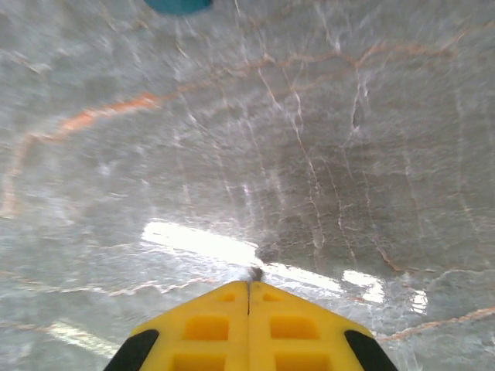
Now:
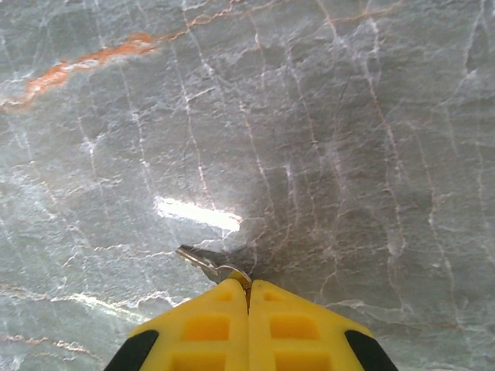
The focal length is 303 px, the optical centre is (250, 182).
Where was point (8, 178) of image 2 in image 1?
[38, 192]
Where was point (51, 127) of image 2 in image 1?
[76, 155]
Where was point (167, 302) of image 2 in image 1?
[157, 289]
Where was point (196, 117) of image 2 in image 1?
[183, 150]
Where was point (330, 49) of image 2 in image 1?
[271, 110]
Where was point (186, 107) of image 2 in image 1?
[177, 144]
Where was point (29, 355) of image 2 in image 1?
[39, 341]
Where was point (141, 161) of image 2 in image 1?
[143, 180]
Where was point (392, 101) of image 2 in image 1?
[311, 144]
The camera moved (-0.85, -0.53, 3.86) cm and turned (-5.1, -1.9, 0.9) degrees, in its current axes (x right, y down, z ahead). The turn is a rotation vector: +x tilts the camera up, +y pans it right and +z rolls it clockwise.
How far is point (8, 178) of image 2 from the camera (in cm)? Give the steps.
In image 1: (38, 192)
Lens distortion: small
With the camera's turn undone = (38, 192) rotated by (5.1, 1.9, -0.9) degrees = (52, 168)
Shift in x = 52 − 8 = 44 px
Pixels from centre = 52 − 250 = -198 px
Depth = (focal length × move right − pixels from centre × move ahead) ÷ shift = (303 × (-0.85) − (-198) × 3.86) ÷ 44 = (-257.55 − (-764.28)) ÷ 44 = 506.73 ÷ 44 = 11.5 cm
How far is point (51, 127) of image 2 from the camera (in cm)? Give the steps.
In image 1: (76, 155)
Lens distortion: small
With the camera's turn undone = (76, 155) rotated by (5.1, 1.9, -0.9) degrees = (87, 131)
Shift in x = 87 − 51 = 36 px
Pixels from centre = 87 − 250 = -163 px
Depth = (focal length × move right − pixels from centre × move ahead) ÷ shift = (303 × (-0.85) − (-163) × 3.86) ÷ 36 = (-257.55 − (-629.18)) ÷ 36 = 371.63 ÷ 36 = 10.3 cm
